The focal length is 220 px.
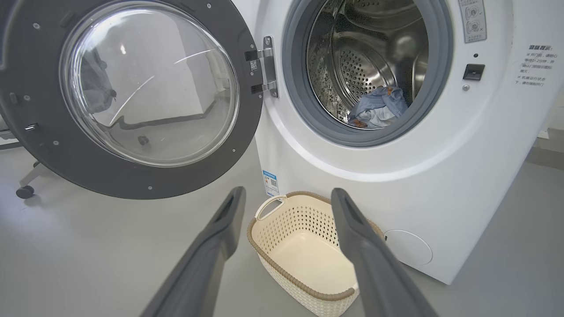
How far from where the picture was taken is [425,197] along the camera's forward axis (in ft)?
1.29

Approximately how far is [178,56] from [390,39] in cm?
57.0

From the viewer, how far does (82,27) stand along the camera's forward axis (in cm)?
29.8

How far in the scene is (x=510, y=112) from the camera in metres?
0.27

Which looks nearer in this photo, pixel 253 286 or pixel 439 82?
pixel 439 82

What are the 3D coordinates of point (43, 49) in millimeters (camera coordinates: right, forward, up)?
(-329, 284, 150)

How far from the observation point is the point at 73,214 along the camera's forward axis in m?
0.87

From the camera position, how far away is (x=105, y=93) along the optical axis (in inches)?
13.20

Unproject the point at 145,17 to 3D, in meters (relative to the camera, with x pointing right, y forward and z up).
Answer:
(-0.206, 0.323, 0.212)

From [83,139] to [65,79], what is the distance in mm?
95

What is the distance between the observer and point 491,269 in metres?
0.48

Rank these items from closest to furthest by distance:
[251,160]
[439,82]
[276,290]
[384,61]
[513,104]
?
1. [513,104]
2. [439,82]
3. [276,290]
4. [384,61]
5. [251,160]

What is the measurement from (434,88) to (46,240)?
124.4cm

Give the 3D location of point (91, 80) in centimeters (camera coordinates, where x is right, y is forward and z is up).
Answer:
(-28.6, 32.1, 11.6)

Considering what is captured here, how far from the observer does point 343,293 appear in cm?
34.8

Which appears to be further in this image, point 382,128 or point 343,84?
point 343,84

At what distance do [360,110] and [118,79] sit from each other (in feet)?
1.62

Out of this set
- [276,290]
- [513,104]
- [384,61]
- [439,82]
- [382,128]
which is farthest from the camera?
[384,61]

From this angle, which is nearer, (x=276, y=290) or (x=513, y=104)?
(x=513, y=104)

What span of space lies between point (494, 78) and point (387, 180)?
229 mm

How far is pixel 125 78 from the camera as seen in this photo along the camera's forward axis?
1.120ft

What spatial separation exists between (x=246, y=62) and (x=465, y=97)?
0.39m

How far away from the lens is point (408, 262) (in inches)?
19.08
